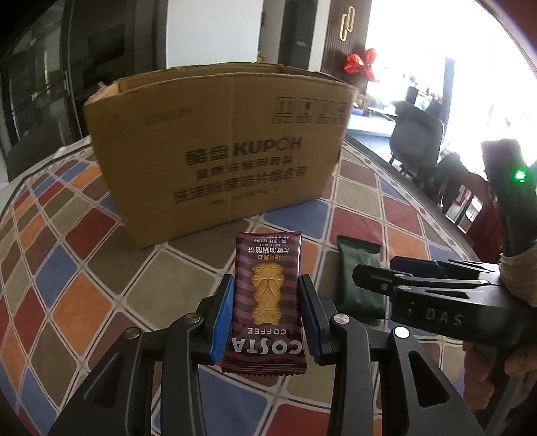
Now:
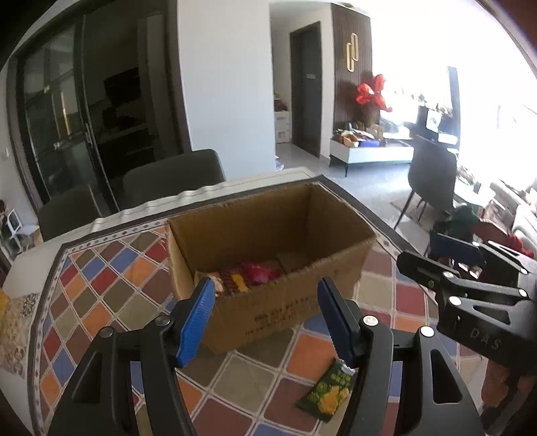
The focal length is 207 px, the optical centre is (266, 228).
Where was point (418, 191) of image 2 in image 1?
[399, 156]
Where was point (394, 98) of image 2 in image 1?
[383, 72]
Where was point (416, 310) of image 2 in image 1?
[410, 226]
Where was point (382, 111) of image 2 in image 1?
[369, 83]
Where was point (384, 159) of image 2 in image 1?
[366, 129]
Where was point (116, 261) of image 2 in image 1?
[67, 174]
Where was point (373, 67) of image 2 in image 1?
[366, 41]
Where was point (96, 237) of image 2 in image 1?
[55, 162]
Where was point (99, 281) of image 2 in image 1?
[46, 194]
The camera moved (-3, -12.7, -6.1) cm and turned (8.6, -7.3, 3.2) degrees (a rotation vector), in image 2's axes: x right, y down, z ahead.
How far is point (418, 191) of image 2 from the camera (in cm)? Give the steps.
In image 1: (399, 156)
Lens distortion: too large to triangulate
Depth ≈ 117.6 cm
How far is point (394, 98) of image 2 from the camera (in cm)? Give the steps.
In image 1: (383, 72)
Lens distortion: too large to triangulate
Depth ≈ 216.6 cm
